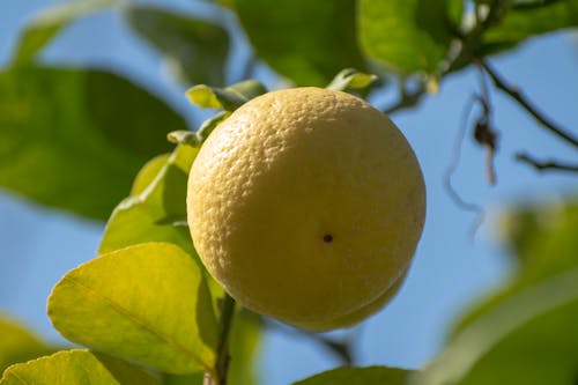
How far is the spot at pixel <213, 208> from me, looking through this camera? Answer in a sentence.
That's 44.8 cm.
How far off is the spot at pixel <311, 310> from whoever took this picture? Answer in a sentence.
The camera is 45.0 cm from the spot at pixel <311, 310>.
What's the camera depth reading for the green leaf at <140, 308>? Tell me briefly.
About 48.4 cm.
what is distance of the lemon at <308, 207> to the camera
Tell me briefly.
43.2 cm or so.
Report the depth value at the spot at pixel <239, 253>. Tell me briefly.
Estimated at 43.9 cm.
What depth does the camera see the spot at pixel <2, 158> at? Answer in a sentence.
I'd estimate 67.3 cm.
